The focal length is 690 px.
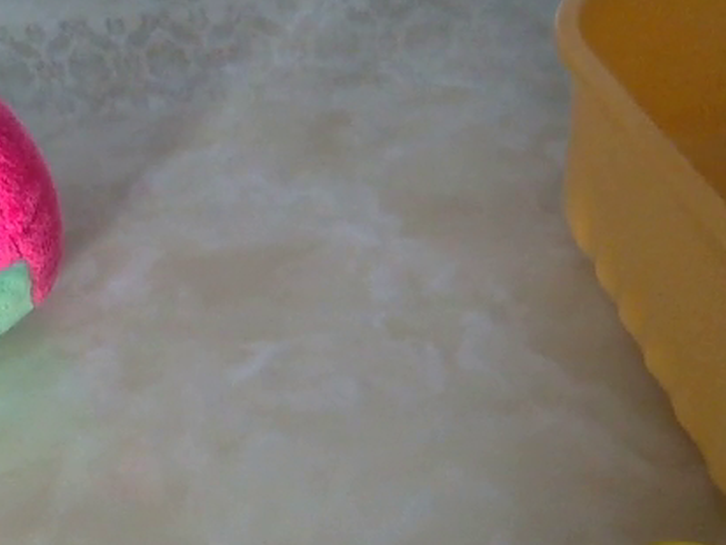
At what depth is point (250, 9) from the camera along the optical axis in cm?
36.6

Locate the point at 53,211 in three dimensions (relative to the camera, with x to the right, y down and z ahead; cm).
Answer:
(-7.9, -1.6, 17.1)

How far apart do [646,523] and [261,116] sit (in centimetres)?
20.7

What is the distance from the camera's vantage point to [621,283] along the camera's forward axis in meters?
0.176

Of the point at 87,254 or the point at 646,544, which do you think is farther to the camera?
the point at 87,254

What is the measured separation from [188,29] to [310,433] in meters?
0.259

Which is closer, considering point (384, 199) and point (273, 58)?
point (384, 199)

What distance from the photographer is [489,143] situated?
26.1cm

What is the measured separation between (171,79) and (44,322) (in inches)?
6.01

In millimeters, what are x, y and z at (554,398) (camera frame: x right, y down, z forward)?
(48, 32, 179)

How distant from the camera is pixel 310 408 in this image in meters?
0.180

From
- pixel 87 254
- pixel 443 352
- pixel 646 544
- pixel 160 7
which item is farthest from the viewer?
pixel 160 7

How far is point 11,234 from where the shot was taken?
6.19 inches

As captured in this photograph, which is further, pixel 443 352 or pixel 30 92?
pixel 30 92

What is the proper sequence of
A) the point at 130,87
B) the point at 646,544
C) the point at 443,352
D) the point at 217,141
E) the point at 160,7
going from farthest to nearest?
the point at 160,7
the point at 130,87
the point at 217,141
the point at 443,352
the point at 646,544

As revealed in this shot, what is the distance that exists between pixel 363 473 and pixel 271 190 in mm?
120

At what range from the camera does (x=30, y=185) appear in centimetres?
15.8

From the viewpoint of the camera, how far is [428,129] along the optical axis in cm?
27.2

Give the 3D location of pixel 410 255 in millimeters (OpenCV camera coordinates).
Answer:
(14, -5, 221)

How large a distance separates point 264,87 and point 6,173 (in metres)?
0.169

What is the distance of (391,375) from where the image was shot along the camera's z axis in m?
0.187

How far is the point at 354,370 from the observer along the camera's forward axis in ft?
0.620

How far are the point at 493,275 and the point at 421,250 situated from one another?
24mm
